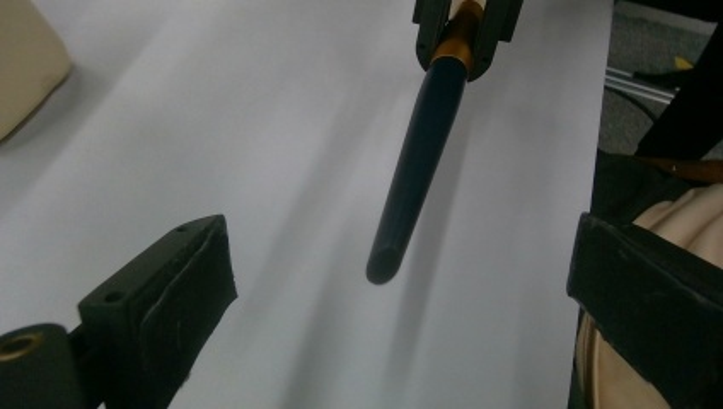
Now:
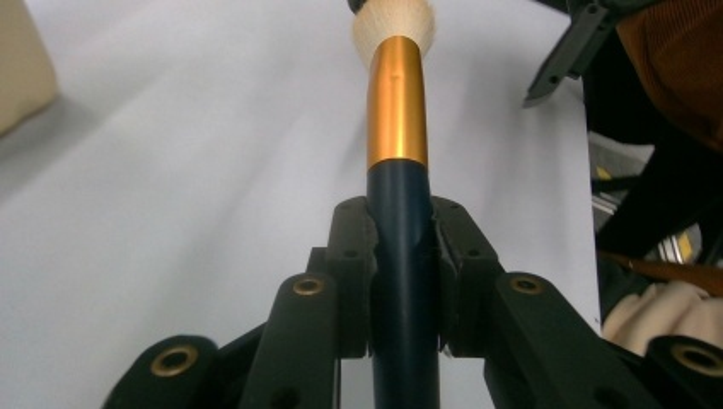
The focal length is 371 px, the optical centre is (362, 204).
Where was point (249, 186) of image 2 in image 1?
[244, 130]
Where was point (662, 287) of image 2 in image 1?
[700, 191]
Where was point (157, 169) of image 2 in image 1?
[163, 123]
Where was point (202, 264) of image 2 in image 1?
[207, 203]
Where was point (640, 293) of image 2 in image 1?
[674, 200]
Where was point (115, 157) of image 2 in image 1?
[127, 116]
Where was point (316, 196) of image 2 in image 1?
[306, 133]
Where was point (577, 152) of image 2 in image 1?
[595, 52]
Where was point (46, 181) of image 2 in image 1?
[77, 144]
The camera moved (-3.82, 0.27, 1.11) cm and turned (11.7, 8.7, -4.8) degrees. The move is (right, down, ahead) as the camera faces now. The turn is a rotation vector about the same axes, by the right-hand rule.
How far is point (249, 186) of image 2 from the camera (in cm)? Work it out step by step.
In image 1: (244, 130)
Lens distortion: small
Corrected for the turn = (244, 130) rotated by (-11.7, -8.7, 4.8) degrees = (186, 192)
Disparity in x = 186 - 249 = -63 px
Pixels from centre = 186 - 362 = -176 px
Depth = (focal length * move right - pixels from centre * move ahead) / disparity = (371 * (-3.82) - (-176) * 1.11) / (-63) = (-1417.22 - (-195.36)) / (-63) = -1221.86 / (-63) = 19.4 cm
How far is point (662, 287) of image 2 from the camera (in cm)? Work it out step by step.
In image 1: (700, 191)
Lens distortion: small
Corrected for the turn = (700, 191) rotated by (-11.7, -8.7, 4.8) degrees = (611, 288)
Disparity in x = 611 - 662 = -51 px
Pixels from centre = 611 - 362 = 249 px
Depth = (focal length * move right - pixels from centre * move ahead) / disparity = (371 * (-3.82) - 249 * 1.11) / (-51) = (-1417.22 - 276.39) / (-51) = -1693.61 / (-51) = 33.2 cm
